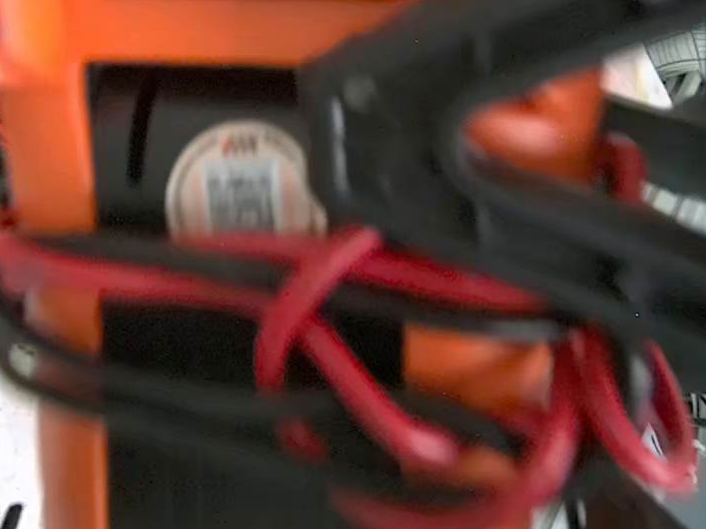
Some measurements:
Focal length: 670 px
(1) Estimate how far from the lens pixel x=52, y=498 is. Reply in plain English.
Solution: Along the camera's viewing axis, pixel x=52, y=498 is 90 mm out.
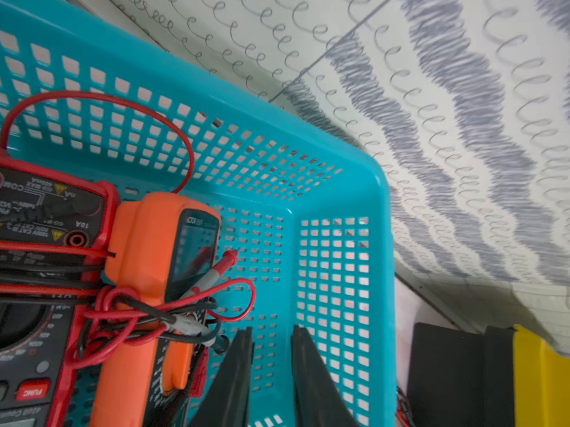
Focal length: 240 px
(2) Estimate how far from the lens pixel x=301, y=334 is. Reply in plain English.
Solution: Along the camera's viewing axis, pixel x=301, y=334 is 89 mm out.
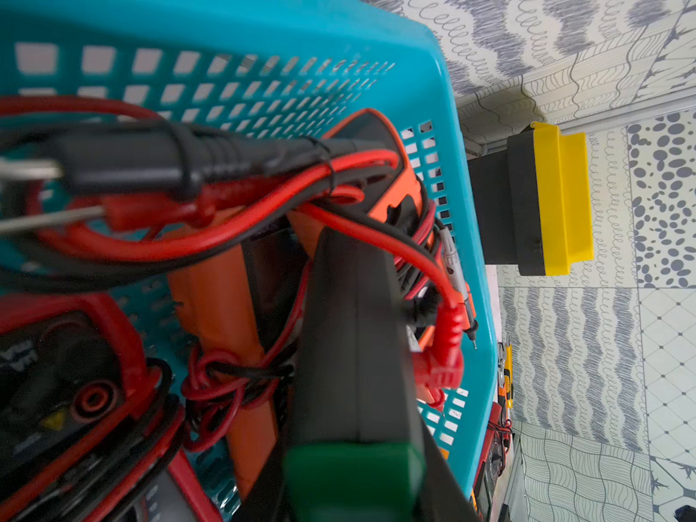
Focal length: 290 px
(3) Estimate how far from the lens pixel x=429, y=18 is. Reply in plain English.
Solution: Along the camera's viewing axis, pixel x=429, y=18 is 234 mm out.
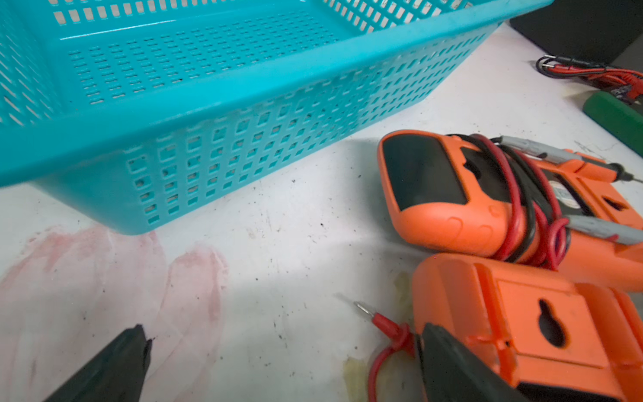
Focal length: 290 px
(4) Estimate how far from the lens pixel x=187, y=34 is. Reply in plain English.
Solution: Along the camera's viewing axis, pixel x=187, y=34 is 255 mm out.
